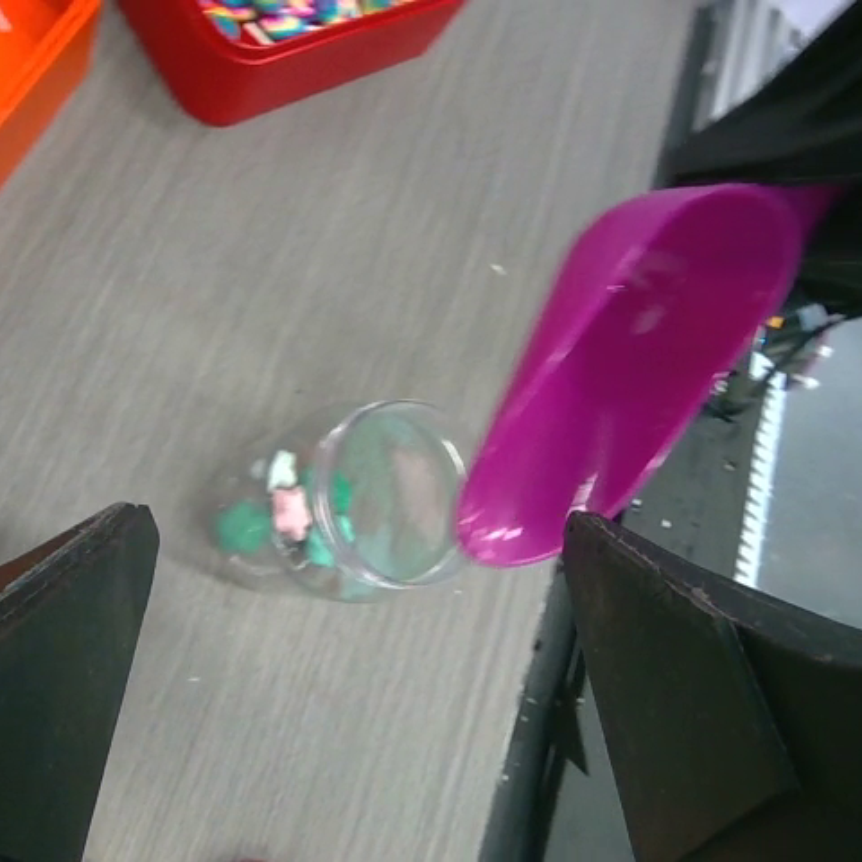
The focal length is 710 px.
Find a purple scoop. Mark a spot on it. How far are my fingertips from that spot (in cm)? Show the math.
Where the fingertips would meet: at (355, 521), depth ≈ 14.9 cm
Purple scoop: at (667, 288), depth ≈ 20.5 cm
Ahead = object depth - fingertip depth = 20.5 - 14.9 = 5.6 cm
Right of the fingertips ≈ 9.0 cm
Down from the fingertips ≈ -6.1 cm
Total distance = √(ahead² + right² + down²) = √(5.6² + 9.0² + (-6.1)²) = 12.2 cm
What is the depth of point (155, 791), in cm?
29.4
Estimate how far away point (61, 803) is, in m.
0.105
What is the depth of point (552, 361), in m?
0.163
